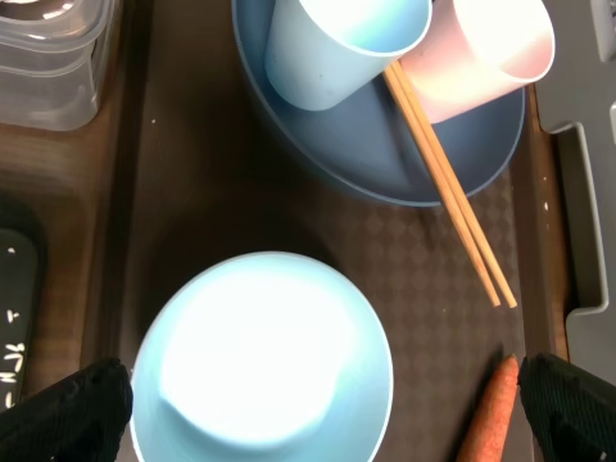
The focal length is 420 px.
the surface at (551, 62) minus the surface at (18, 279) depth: 1.4 inches
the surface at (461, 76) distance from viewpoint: 9.1 inches
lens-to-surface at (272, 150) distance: 10.0 inches
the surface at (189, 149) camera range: 9.3 inches
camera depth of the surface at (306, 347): 9.1 inches
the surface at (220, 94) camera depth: 9.8 inches
